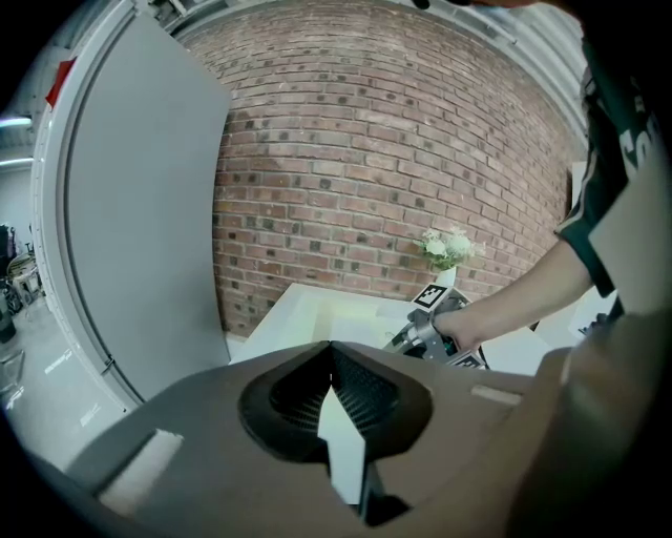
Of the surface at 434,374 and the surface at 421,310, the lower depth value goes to the surface at 434,374.
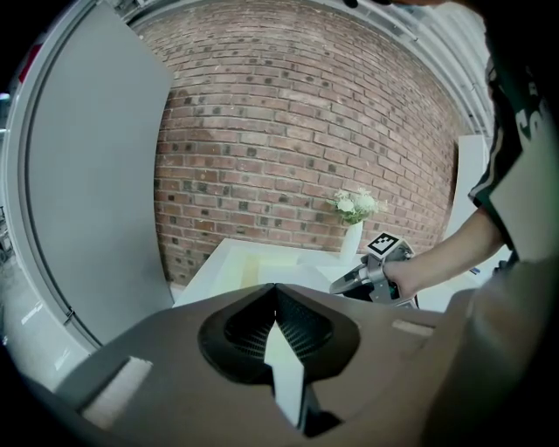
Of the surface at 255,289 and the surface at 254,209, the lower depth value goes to the surface at 255,289.
